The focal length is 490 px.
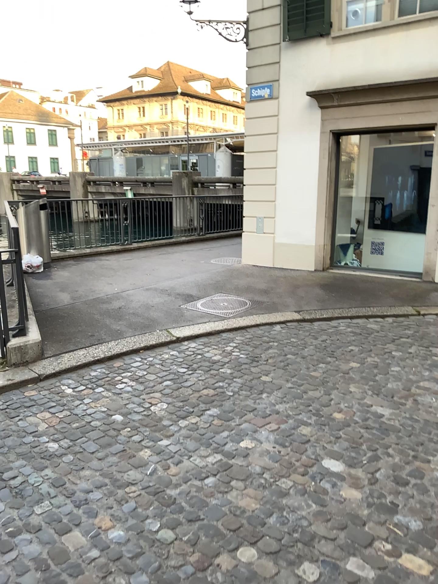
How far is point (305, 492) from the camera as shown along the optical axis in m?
2.44

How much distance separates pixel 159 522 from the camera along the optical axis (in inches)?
90.1

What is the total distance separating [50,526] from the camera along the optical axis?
7.50 feet

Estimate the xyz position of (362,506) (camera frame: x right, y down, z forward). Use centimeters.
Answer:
(68, 103, 232)

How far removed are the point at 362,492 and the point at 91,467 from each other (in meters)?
1.48

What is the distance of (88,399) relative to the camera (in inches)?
145

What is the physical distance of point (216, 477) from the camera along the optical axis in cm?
262

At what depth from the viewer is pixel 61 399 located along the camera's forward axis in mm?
3713

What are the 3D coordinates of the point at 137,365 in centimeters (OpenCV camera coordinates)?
(-74, 67, 436)

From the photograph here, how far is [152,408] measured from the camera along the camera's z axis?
3.50 m

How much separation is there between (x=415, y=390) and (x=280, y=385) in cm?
98

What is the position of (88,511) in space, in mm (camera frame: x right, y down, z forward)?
(-644, 1085, 2393)

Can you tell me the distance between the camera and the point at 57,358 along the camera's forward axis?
14.8 feet

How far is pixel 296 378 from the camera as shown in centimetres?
388

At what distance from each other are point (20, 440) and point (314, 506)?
74.6 inches

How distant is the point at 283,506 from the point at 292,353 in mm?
2177
